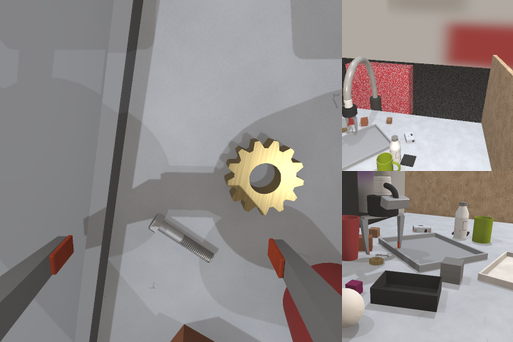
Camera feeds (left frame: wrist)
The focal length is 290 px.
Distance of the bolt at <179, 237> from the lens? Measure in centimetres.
14.7 cm
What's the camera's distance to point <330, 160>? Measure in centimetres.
13.9 cm
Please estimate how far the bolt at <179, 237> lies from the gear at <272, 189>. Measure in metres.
0.052 m
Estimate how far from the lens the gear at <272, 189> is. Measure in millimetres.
135 mm
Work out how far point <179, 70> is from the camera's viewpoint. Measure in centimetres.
13.6 cm
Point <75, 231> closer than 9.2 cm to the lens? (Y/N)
N
